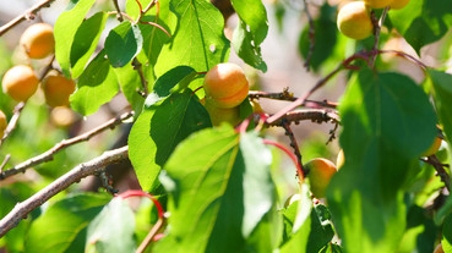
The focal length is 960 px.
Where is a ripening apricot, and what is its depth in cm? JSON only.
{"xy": [226, 86], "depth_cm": 76.8}
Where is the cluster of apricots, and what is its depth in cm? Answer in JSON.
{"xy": [28, 77], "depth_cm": 96.6}
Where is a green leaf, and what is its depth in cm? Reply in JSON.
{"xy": [248, 18], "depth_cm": 85.0}
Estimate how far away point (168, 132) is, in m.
0.77
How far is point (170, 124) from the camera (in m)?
0.77
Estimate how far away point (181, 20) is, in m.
0.86
